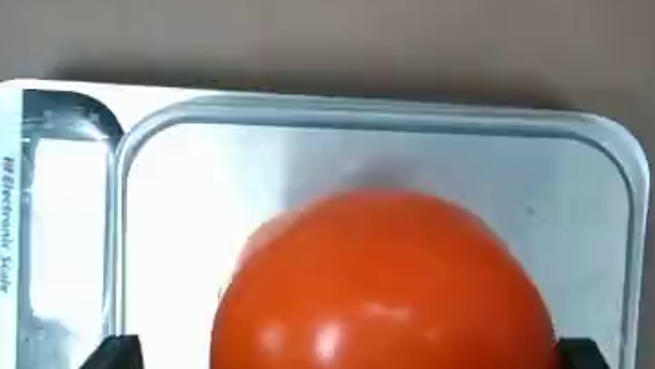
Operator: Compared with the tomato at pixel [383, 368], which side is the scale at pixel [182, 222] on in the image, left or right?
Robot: Left
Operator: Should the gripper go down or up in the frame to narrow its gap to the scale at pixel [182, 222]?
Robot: Up
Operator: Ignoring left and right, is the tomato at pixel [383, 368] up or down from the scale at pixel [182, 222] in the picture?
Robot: Down
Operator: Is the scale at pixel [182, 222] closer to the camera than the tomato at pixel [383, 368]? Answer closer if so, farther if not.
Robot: Farther
